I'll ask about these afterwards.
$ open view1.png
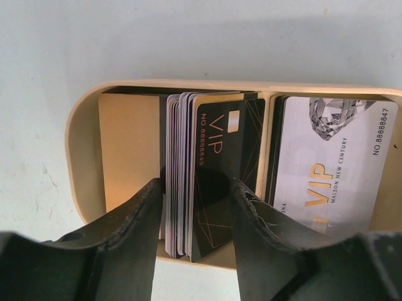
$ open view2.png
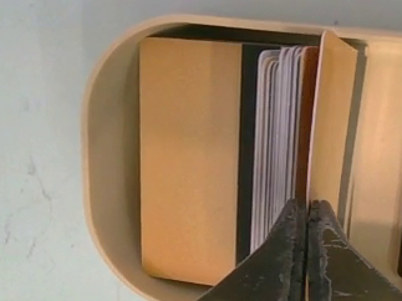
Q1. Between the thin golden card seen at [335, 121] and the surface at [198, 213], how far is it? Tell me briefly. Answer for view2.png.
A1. Just about 57 millimeters.

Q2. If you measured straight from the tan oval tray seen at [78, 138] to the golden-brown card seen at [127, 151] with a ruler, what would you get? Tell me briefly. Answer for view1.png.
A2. 30 millimeters

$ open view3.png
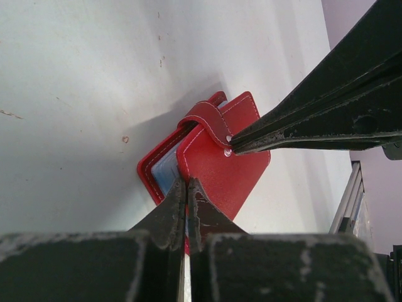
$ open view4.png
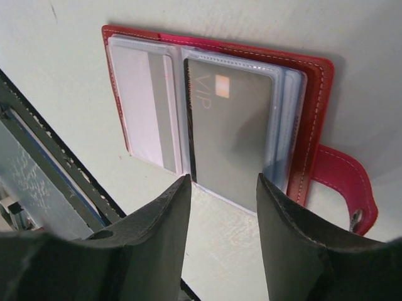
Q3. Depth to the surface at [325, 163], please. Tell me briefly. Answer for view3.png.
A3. 436 millimeters, roughly.

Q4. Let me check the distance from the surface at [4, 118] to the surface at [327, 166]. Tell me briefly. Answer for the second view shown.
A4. Roughly 155 millimeters in a straight line.

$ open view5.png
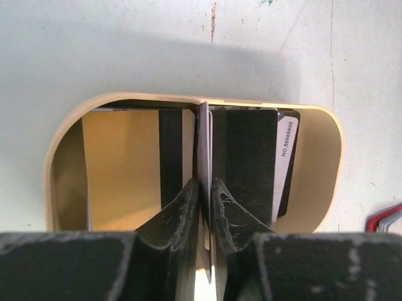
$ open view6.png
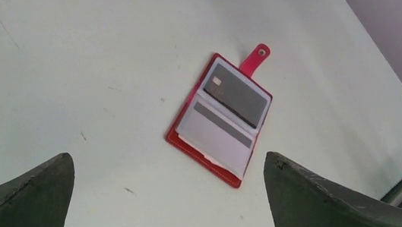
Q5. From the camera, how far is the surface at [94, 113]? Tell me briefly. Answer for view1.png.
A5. Its depth is about 150 millimeters.

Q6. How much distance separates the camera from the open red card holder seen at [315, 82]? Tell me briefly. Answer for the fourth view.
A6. That's 111 millimeters.

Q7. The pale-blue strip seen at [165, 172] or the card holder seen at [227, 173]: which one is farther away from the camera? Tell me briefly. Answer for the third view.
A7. The card holder lies farther out.

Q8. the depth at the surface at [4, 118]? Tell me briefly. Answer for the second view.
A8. The surface at [4, 118] sits about 258 millimeters away.

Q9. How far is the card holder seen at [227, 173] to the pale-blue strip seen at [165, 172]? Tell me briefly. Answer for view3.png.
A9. I get 46 millimeters.

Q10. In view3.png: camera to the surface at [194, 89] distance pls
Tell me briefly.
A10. Roughly 191 millimeters from the viewpoint.

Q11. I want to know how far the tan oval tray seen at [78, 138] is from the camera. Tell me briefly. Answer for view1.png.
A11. 150 millimeters or so.

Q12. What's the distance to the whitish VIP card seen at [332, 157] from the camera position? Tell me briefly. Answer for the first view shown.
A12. Approximately 147 millimeters.

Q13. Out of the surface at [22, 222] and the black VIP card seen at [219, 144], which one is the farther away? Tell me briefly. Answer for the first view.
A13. That would be the surface at [22, 222].

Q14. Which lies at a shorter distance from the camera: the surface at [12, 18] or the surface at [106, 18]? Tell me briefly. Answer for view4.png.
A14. The surface at [106, 18] sits closer.

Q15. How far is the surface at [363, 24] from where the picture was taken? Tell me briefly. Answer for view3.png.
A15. Its depth is about 97 millimeters.

